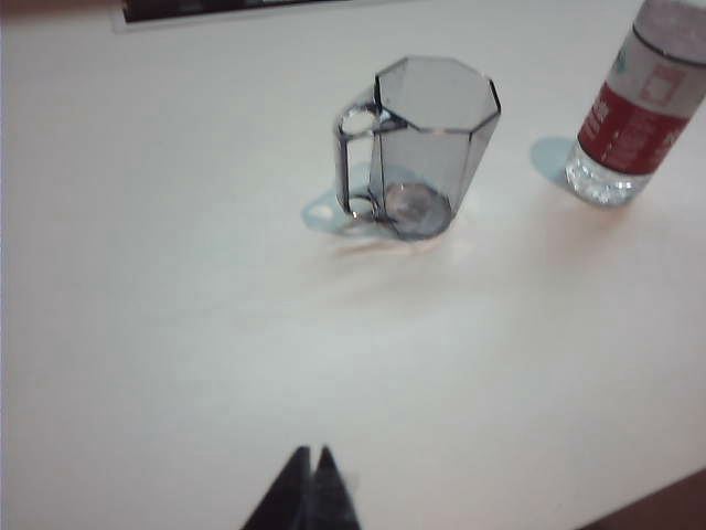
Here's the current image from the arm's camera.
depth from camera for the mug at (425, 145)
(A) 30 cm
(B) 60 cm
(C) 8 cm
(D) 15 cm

(A)

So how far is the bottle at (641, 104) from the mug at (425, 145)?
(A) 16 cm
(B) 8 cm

(A)

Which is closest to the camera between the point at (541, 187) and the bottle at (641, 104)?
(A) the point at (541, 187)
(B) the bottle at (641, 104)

(B)

